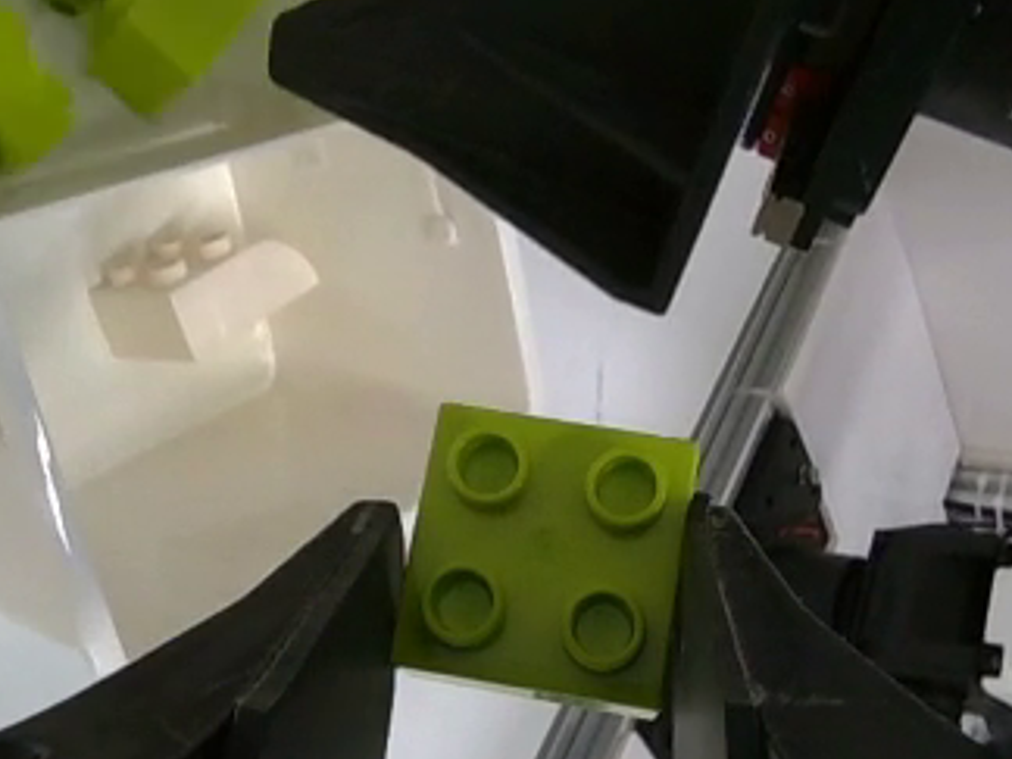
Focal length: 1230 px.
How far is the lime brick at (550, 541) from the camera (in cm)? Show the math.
Physical span ≈ 3.0 cm
Endpoints: (527, 689), (569, 426)
Apparent span = √((569 - 527)² + (689 - 426)²) = 266 px
Depth = focal length × physical span / apparent span = 1230 × 3.0 / 266 = 13.9 cm
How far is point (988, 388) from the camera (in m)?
0.850
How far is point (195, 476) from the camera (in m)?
0.347
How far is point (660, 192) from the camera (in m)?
0.190
